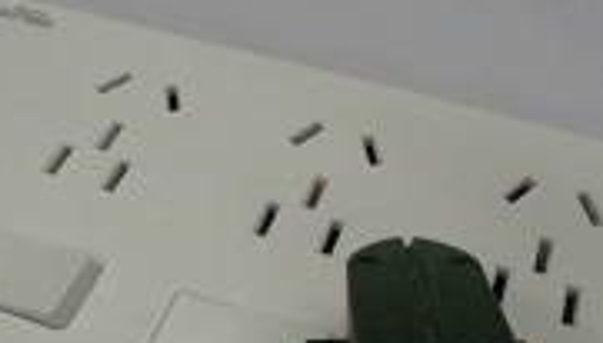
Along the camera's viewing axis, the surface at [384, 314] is 0.08 metres out.
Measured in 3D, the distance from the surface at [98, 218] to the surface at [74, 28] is 0.06 metres.
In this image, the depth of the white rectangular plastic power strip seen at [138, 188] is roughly 0.14 metres.
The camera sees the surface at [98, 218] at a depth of 0.14 metres.
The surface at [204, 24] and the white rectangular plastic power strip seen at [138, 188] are 0.08 metres apart.
